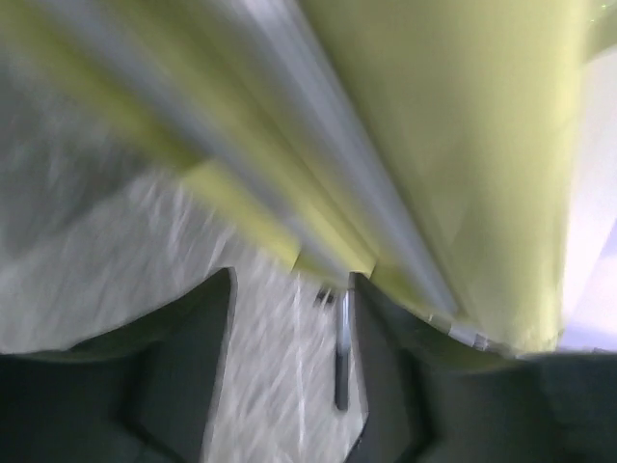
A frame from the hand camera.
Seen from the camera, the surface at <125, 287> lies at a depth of 19.8 centimeters.
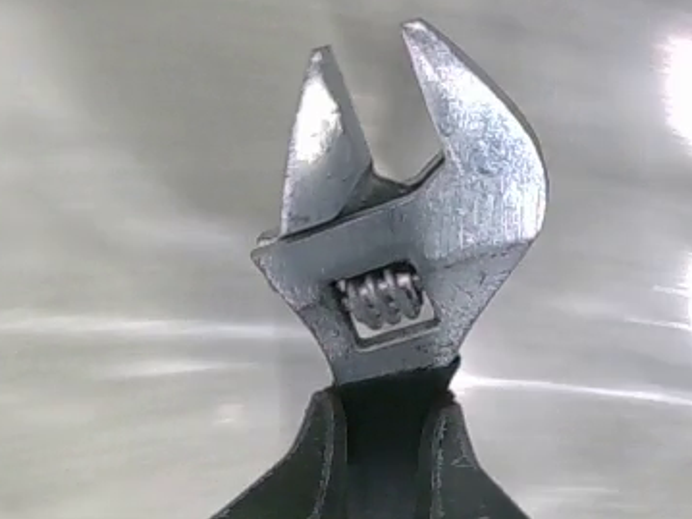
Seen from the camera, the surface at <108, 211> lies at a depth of 21.4 centimeters.
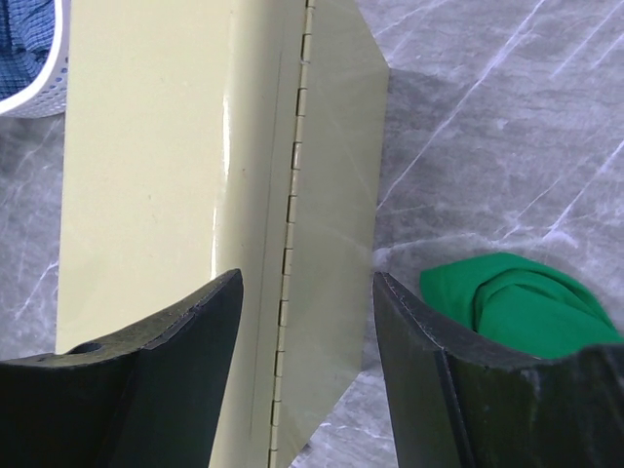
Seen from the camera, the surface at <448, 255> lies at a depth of 32.0 centimeters.
